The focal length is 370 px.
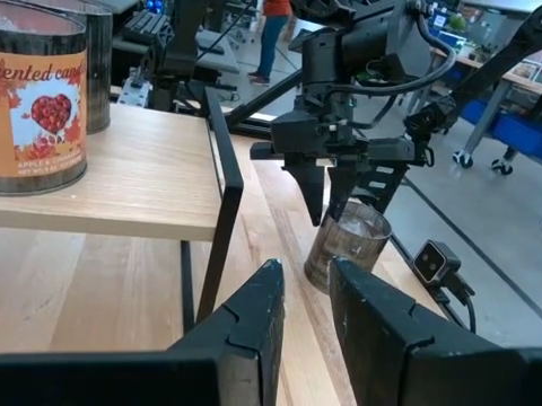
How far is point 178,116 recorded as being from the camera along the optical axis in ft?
1.221

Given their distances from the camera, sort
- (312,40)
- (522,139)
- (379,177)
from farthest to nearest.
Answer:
(522,139) > (379,177) > (312,40)

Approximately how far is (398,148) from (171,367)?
0.345m

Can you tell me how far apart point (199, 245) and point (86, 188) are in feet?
0.739

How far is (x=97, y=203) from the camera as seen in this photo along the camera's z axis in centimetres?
21.7

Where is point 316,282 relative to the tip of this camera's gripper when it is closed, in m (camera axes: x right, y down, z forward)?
(0.044, 0.074, 0.323)

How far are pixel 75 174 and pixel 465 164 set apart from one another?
12.686ft

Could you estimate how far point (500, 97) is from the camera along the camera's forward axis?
10.790 feet

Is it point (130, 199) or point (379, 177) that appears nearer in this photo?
point (130, 199)

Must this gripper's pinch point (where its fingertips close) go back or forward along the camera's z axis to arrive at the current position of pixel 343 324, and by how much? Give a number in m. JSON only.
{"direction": "back", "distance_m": 0.019}

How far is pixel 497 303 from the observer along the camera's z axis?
5.803 ft

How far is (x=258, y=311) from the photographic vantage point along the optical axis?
0.071 metres

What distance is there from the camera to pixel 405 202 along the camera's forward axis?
8.351ft

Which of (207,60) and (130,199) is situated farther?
(207,60)

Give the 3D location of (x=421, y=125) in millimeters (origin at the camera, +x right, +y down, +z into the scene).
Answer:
(354, -182, 860)

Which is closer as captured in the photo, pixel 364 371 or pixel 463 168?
pixel 364 371

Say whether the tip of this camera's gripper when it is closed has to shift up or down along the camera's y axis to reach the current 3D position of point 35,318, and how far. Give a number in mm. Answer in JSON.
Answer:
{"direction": "down", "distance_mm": 77}

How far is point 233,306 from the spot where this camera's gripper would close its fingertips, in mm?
40

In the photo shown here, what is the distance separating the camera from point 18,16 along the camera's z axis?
215mm

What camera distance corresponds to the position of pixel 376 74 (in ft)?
1.149

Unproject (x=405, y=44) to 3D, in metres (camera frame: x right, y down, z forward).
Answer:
(0.119, -0.140, 0.323)

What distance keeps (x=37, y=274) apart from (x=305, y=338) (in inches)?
10.36

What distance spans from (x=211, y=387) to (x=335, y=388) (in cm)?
32.7

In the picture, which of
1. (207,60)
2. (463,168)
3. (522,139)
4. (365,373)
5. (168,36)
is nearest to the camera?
(365,373)

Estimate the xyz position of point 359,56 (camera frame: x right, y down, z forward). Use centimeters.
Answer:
(8.4, -13.9, 34.7)

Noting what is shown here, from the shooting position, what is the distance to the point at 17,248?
0.360m

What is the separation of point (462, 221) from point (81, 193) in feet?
8.712
